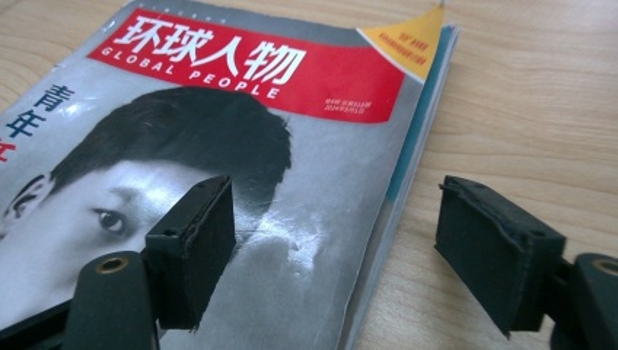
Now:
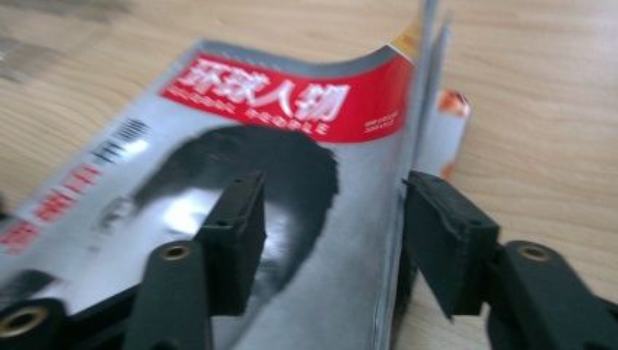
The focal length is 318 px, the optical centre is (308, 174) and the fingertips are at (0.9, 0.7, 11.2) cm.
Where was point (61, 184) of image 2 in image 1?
out of view
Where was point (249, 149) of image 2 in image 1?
[190, 115]
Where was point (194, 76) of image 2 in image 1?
[130, 35]
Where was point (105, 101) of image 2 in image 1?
[29, 67]
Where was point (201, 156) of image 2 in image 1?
[135, 125]
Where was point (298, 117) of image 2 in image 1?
[245, 77]
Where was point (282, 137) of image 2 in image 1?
[227, 102]
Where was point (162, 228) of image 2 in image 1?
[86, 207]
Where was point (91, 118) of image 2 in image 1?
[10, 87]
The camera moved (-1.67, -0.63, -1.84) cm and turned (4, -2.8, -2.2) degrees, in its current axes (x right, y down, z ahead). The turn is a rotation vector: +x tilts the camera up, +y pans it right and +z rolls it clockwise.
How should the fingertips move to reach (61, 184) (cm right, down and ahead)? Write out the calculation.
Match in image 1: out of view, so can't triangulate
Depth: about 18.1 cm
Right of the camera = (x - centre x) * depth / focal length = (61 - 308) * 18.1 / 318 = -14.1 cm
Down from the camera = (y - centre y) * depth / focal length = (184 - 174) * 18.1 / 318 = 0.6 cm
Offset = (right, down, depth) - fingertips = (-14.1, 0.6, 18.1) - (0.9, 0.7, 11.2) = (-15.0, -0.1, 6.9) cm
Between the fingers? no
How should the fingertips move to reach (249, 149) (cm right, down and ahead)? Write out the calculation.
Match in image 1: (190, 115)
Lens distortion: small
Corrected for the turn = (190, 115) rotated by (-4, 2.8, 2.2) degrees = (210, 134)
Parallax in x = 210 - 249 = -39 px
Pixels from centre = 210 - 308 = -98 px
Depth = (focal length * move right - pixels from centre * move ahead) / parallax = (318 * (-1.67) - (-98) * (-1.84)) / (-39) = (-531.06 - 180.32) / (-39) = -711.38 / (-39) = 18.2 cm
Right of the camera = (x - centre x) * depth / focal length = (249 - 308) * 18.2 / 318 = -3.4 cm
Down from the camera = (y - centre y) * depth / focal length = (149 - 174) * 18.2 / 318 = -1.4 cm
Offset = (right, down, depth) - fingertips = (-3.4, -1.4, 18.2) - (0.9, 0.7, 11.2) = (-4.3, -2.1, 7.0) cm
Between the fingers? no
